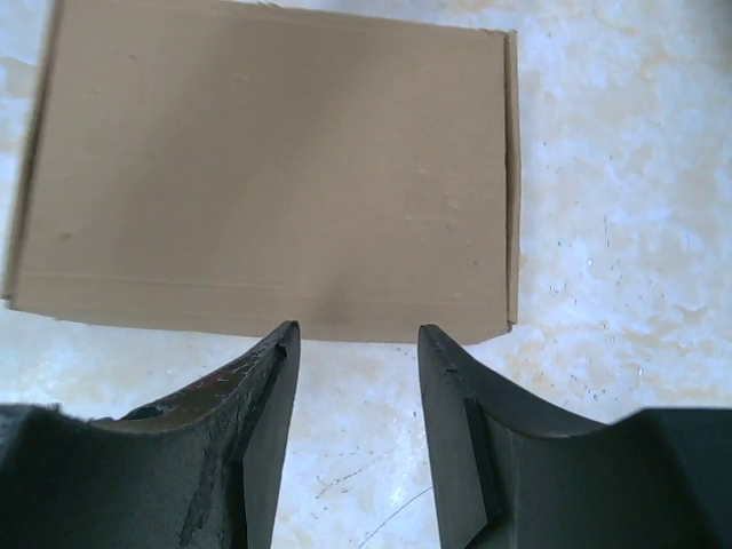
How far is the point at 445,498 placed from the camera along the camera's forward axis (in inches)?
4.10

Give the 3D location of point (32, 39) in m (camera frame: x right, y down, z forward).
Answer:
(-0.225, -0.161, 0.300)

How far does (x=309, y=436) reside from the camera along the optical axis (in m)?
0.281

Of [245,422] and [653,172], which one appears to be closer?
[245,422]

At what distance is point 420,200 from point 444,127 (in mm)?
47

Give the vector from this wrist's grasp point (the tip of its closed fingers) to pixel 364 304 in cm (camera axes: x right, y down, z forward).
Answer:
(0.3, -0.6, 8.7)

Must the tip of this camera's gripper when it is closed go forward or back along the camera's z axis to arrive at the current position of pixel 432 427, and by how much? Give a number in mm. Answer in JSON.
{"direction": "back", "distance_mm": 27}

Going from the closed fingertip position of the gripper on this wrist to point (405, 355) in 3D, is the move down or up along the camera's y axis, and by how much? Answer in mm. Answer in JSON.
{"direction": "down", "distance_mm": 31}

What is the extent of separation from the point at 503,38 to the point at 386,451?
0.267 metres

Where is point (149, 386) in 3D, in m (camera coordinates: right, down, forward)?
(-0.134, 0.067, 0.275)

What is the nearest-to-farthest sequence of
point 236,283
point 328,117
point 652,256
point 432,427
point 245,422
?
1. point 245,422
2. point 432,427
3. point 236,283
4. point 328,117
5. point 652,256

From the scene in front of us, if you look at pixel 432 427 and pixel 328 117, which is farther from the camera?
pixel 328 117

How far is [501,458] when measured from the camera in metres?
0.063

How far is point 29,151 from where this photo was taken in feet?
0.724

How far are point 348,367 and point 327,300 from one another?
7.4 centimetres

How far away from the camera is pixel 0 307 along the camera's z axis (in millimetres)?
272

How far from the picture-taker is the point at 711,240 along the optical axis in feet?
1.107

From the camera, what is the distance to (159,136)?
0.234m

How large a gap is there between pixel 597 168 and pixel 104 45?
33.2 cm

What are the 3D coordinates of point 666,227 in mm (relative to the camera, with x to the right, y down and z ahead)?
(227, -39, 335)

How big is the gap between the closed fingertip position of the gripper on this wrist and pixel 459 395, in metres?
0.064

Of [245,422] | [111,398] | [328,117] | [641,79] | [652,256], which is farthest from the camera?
[641,79]

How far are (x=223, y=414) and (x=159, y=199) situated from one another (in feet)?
0.605

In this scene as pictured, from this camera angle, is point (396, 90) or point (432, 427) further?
point (396, 90)

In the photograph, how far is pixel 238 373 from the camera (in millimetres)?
99

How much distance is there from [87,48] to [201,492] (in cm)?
26.2

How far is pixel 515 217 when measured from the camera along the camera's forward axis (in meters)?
0.256
